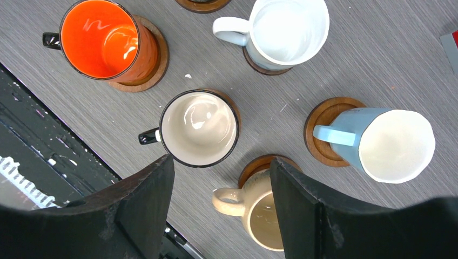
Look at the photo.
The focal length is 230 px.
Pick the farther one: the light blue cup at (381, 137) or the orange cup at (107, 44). the orange cup
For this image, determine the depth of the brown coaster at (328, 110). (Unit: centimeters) 35.4 cm
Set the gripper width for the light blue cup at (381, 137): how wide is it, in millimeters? 75 mm
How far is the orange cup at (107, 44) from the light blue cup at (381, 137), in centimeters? 37.4 cm
